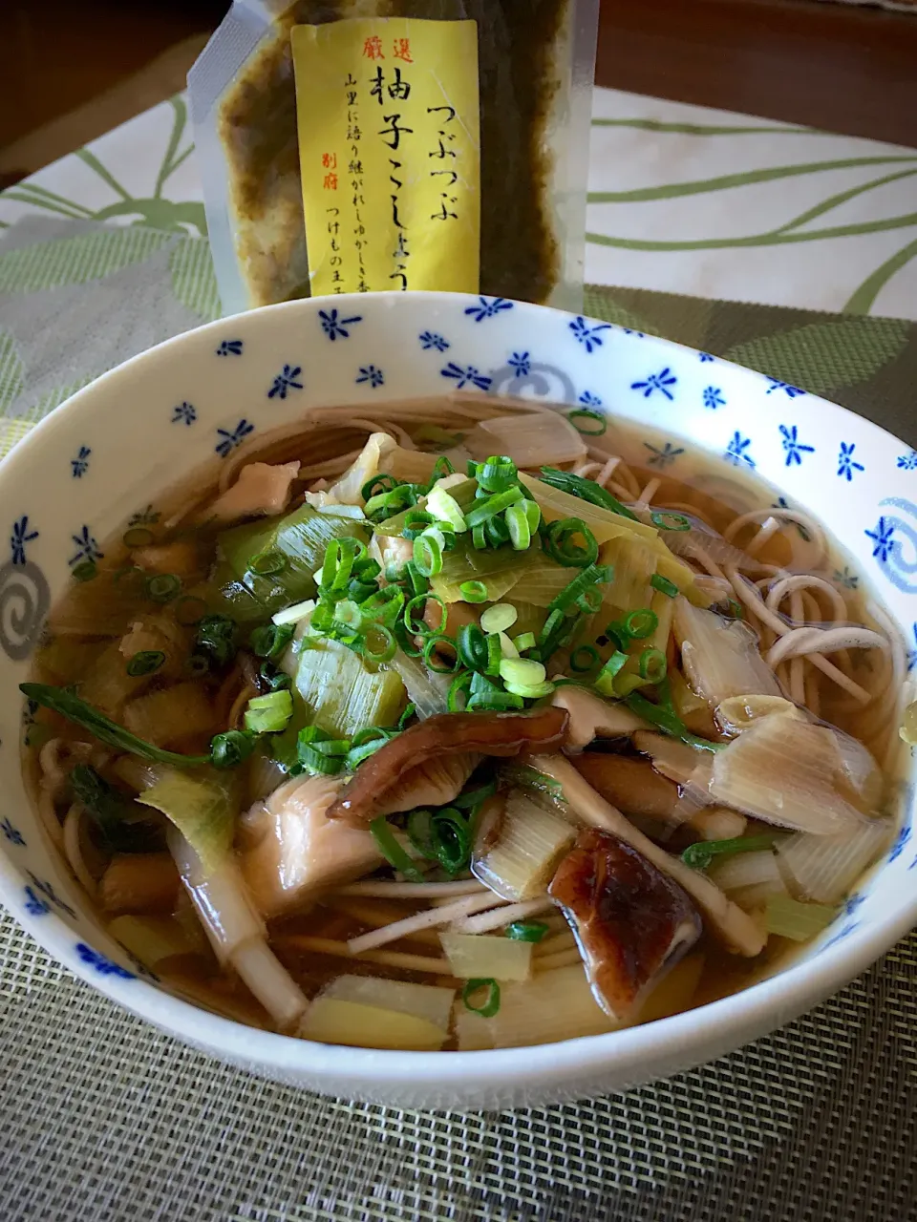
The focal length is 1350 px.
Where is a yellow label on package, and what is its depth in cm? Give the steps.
Pixel: (389, 153)
Endpoints: (382, 18), (396, 287)
Size in the image = sqrt((396 - 382)^2 + (287 - 18)^2) = 269 px
Actual size: about 6.7 cm
Distance from the camera = focal length * actual size / size in the image = 1350 * 6.7 / 269 = 33.6 cm
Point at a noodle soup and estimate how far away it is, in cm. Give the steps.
Pixel: (465, 732)
Endpoints: (31, 738), (893, 720)
Size in the image = sqrt((893 - 31)^2 + (738 - 720)^2) = 862 px
Actual size: about 17.2 cm
Distance from the camera = focal length * actual size / size in the image = 1350 * 17.2 / 862 = 26.9 cm
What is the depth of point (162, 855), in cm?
26.8
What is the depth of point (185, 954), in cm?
25.6
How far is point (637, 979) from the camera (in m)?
0.244
